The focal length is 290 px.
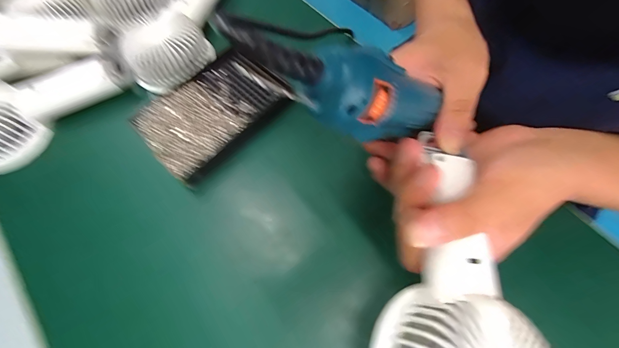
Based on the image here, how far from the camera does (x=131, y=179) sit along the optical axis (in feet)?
1.54

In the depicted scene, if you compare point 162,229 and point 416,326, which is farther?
point 162,229

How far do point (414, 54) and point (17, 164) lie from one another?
0.39 metres

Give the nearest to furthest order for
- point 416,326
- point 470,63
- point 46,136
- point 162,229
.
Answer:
point 416,326 → point 470,63 → point 46,136 → point 162,229

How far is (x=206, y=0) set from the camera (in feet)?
1.11

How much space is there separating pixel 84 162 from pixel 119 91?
17.6 cm

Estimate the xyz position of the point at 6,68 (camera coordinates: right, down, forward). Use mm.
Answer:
(-303, -105, 289)

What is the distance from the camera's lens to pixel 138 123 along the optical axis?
10.78 inches

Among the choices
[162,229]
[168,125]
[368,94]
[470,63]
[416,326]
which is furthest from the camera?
[162,229]

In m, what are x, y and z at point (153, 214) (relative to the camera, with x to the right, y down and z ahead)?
(-0.269, 0.069, 0.497)

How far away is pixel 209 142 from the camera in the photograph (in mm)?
266

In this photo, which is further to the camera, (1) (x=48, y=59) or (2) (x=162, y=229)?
(2) (x=162, y=229)

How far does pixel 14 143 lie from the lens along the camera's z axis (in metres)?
0.28

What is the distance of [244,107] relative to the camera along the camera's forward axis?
288 millimetres

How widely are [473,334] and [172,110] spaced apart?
11.17 inches

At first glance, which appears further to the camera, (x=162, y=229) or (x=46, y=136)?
(x=162, y=229)

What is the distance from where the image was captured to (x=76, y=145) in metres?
0.40

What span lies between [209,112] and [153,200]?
29.5 centimetres

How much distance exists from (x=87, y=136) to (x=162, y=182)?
133 mm

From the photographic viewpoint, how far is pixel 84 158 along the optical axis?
41.2 cm

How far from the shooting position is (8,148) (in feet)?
0.91

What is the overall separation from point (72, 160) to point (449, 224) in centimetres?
47.4

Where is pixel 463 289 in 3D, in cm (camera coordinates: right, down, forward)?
(8.2, 6.1, 15.3)
